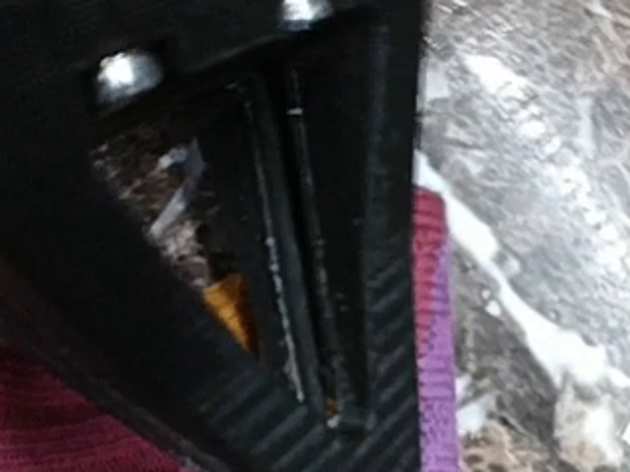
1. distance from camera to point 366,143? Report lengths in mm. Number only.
73
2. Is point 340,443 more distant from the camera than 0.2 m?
No
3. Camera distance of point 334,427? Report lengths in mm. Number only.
81
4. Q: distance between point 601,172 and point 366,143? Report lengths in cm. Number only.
5.7
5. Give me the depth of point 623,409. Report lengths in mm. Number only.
99
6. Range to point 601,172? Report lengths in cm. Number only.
10.9
